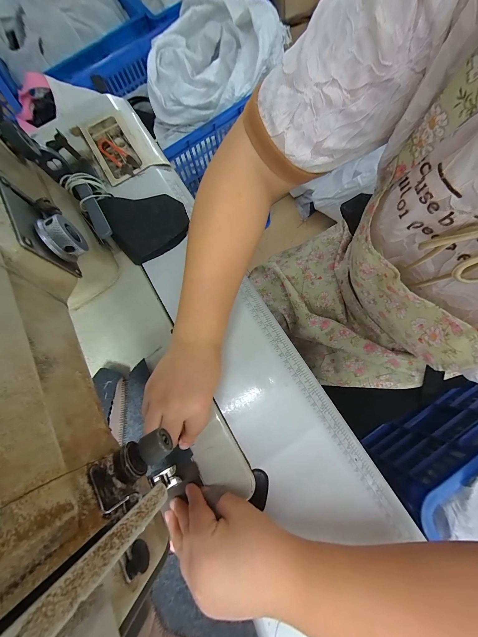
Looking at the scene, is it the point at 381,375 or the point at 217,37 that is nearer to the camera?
the point at 381,375

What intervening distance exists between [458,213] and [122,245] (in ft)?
1.21

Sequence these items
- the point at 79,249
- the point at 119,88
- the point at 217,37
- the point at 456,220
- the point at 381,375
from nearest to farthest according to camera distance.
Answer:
the point at 456,220 → the point at 79,249 → the point at 381,375 → the point at 217,37 → the point at 119,88

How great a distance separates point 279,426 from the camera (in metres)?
0.28

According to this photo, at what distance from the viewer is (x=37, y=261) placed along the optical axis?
0.607 ft

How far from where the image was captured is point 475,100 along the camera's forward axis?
144 millimetres

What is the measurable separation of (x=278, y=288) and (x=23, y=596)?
1.487 ft

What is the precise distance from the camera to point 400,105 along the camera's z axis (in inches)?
7.16

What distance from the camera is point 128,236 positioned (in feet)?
1.12

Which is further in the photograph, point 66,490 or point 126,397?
point 126,397

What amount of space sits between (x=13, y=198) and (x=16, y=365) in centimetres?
15.6

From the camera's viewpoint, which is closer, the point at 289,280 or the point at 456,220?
the point at 456,220

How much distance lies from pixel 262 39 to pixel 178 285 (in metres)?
0.61

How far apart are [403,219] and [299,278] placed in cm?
26.5

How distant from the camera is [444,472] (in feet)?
1.35

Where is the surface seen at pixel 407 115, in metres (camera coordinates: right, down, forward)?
(0.124, -0.150, 0.176)

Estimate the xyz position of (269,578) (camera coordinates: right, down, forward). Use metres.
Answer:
(0.023, 0.197, 0.181)

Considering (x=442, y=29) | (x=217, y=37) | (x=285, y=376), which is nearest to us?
(x=442, y=29)

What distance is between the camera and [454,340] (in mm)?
213

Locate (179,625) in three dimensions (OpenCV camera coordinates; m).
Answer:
(-0.060, 0.307, 0.239)

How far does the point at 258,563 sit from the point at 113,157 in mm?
567

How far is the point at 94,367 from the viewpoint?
321 mm

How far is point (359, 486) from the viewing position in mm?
263
